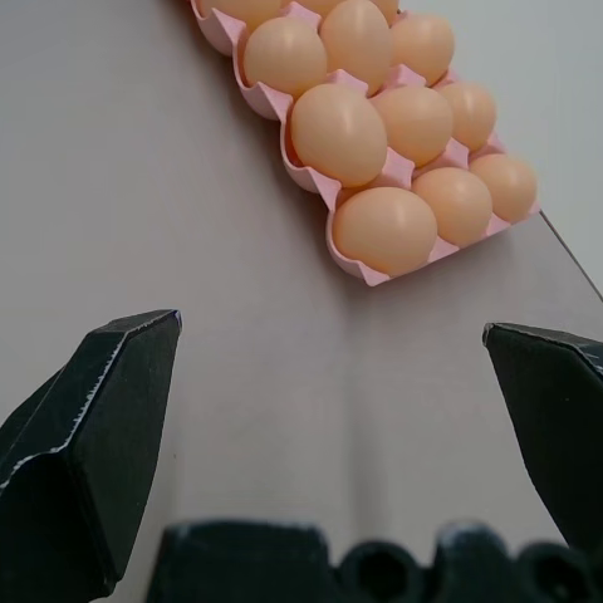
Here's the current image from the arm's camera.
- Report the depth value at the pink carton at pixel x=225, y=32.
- Looks like 22.5 centimeters.
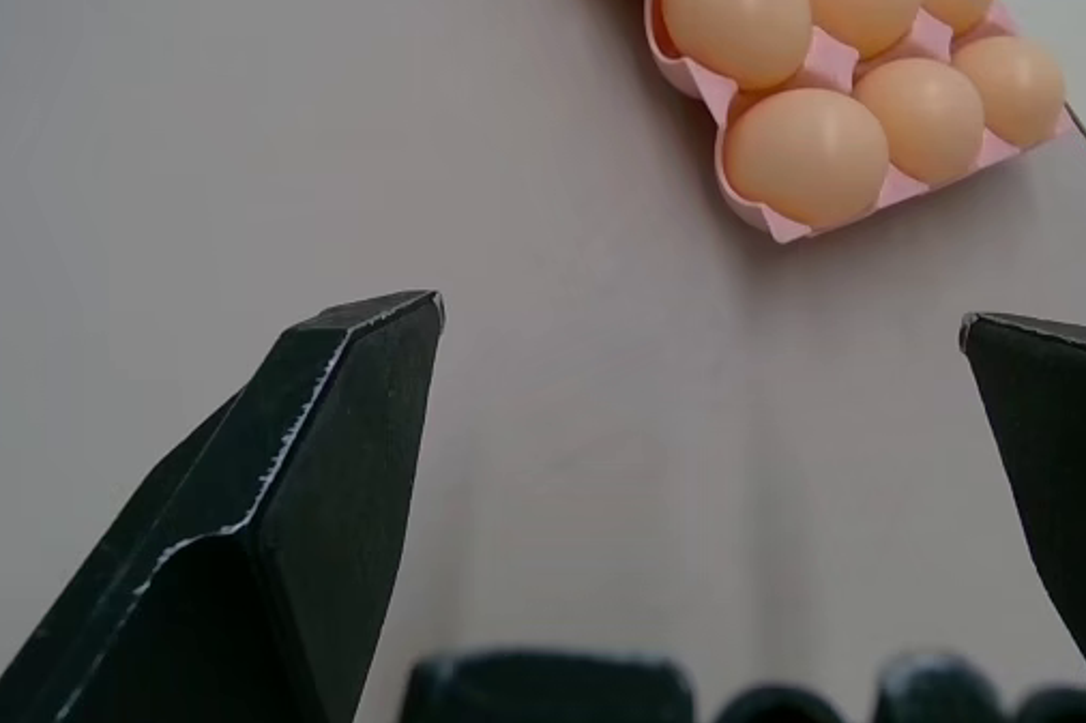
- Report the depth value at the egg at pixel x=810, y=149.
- Looks like 22.2 centimeters.
